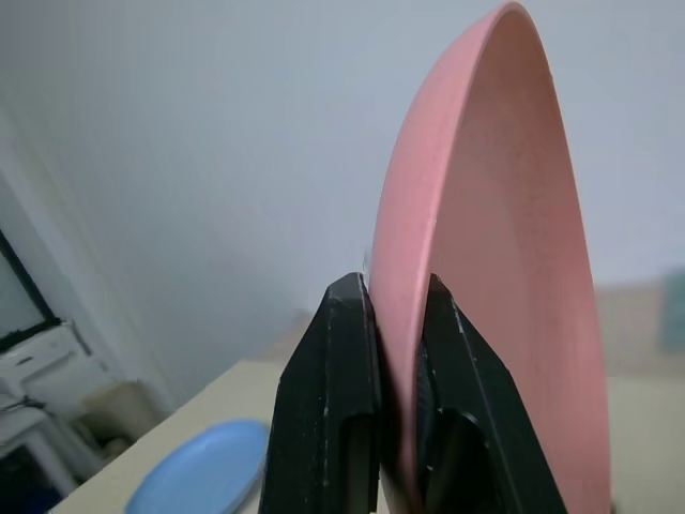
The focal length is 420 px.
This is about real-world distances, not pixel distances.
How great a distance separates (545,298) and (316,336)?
0.17m

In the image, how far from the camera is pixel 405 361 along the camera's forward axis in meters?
0.07

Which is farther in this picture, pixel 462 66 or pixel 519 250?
pixel 519 250

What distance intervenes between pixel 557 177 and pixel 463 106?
0.14 metres

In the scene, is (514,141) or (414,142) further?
(514,141)

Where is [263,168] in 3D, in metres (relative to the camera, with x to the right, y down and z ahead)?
(-0.147, -0.175, 0.843)

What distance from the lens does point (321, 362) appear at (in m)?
0.06

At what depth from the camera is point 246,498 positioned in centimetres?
46.4

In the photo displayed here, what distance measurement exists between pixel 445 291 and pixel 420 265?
1.2cm

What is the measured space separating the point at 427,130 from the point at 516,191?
0.12m

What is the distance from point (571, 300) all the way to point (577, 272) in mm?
14

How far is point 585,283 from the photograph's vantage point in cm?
20.8

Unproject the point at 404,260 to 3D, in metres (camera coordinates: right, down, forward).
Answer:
(0.010, 0.001, 0.067)

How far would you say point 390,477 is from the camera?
6.6 centimetres

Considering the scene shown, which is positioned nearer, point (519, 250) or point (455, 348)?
point (455, 348)

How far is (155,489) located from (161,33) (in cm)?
81.2

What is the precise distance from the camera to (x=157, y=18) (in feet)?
2.71

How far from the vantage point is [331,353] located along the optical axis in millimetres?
63

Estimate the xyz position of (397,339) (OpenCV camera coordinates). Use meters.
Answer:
(0.009, 0.013, 0.066)

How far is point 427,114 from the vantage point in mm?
75

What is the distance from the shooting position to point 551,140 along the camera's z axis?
174 mm
